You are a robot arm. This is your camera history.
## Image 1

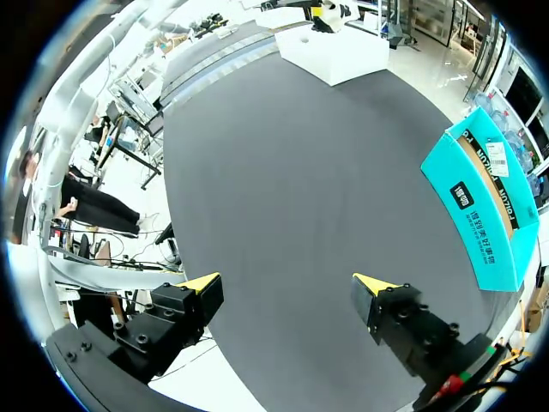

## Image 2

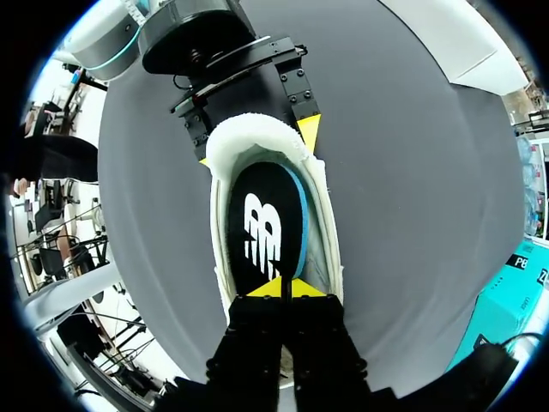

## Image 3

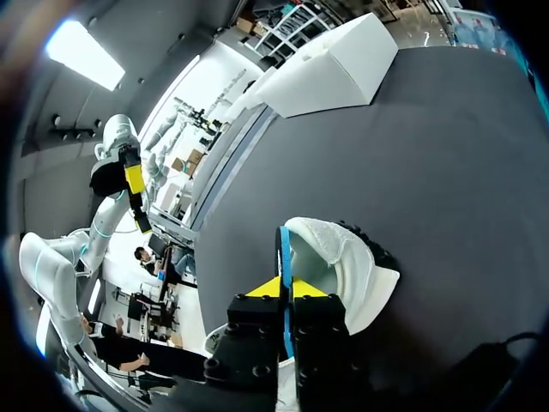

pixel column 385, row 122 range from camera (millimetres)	247
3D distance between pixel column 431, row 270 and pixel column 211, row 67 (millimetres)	5140
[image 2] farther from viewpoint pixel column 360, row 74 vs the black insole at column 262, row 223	pixel column 360, row 74
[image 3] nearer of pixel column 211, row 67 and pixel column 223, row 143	pixel column 223, row 143
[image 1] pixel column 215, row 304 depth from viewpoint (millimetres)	99
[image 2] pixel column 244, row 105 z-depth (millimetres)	177
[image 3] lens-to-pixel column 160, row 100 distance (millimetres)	2895
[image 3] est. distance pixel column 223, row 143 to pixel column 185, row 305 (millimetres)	3238
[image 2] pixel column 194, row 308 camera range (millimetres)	212
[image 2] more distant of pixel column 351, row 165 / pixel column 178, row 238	pixel column 178, row 238
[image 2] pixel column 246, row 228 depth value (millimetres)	114
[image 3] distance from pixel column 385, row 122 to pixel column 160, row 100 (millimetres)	4832
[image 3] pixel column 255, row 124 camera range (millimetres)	1006
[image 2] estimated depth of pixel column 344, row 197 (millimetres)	178
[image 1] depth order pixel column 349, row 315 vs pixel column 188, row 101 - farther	pixel column 188, row 101
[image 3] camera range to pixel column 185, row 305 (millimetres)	2868
